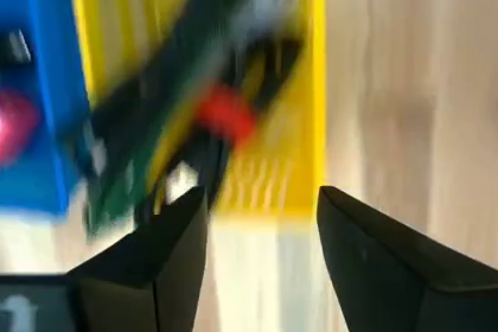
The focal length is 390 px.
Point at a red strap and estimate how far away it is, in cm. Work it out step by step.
Pixel: (225, 116)
Edges: (204, 97), (251, 132)
Size in pixels = √((251 - 204)² + (132 - 97)²) = 59 px
Real size ≈ 2.7 cm
Distance = focal length · real size / size in pixels = 390 · 2.7 / 59 = 17.8 cm
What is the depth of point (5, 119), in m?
0.236
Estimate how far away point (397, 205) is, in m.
0.220
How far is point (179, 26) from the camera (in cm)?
16.9
